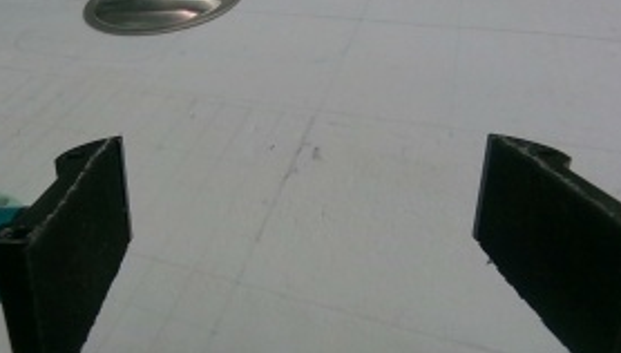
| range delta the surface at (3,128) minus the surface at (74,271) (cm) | 21 |
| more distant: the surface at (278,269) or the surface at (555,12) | surface at (555,12) |
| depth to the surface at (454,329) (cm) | 19 |
